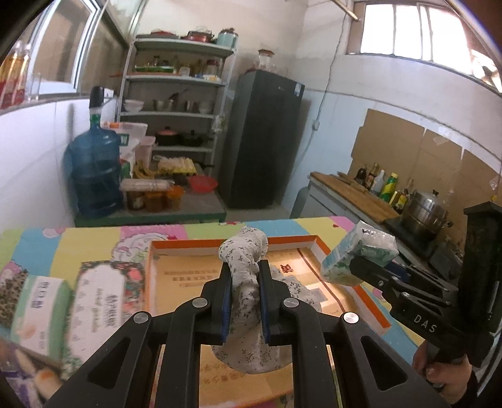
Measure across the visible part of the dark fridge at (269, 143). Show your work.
Actual size ≈ 80.9 cm
Opposite edges: (225, 134), (296, 149)
Apparent size = √((296 - 225)² + (149 - 134)²) = 73 px
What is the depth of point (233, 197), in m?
2.07
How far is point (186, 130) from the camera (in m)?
1.93
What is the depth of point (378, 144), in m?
1.20
